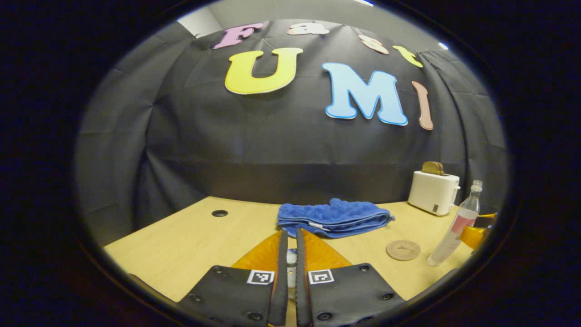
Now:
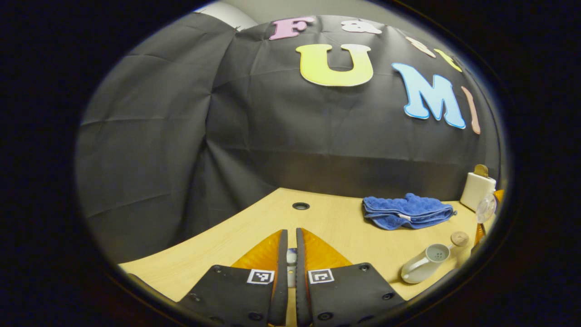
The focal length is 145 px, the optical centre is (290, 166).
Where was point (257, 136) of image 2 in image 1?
[184, 147]
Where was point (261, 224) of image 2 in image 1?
[177, 229]
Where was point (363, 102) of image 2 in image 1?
[282, 107]
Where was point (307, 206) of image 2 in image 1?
[226, 213]
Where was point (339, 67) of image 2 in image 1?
[262, 73]
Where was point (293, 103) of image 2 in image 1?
[214, 114]
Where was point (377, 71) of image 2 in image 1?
[303, 74]
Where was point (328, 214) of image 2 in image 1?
[241, 221]
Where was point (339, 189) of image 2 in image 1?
[259, 196]
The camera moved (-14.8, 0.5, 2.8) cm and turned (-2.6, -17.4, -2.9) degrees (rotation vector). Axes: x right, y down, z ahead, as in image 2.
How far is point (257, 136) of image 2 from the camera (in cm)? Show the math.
Same point in image 1: (184, 147)
Lens distortion: too large to triangulate
Estimated depth ≈ 60.1 cm
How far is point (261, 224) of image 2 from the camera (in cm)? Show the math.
Same point in image 1: (177, 229)
Lens distortion: too large to triangulate
Estimated depth ≈ 32.7 cm
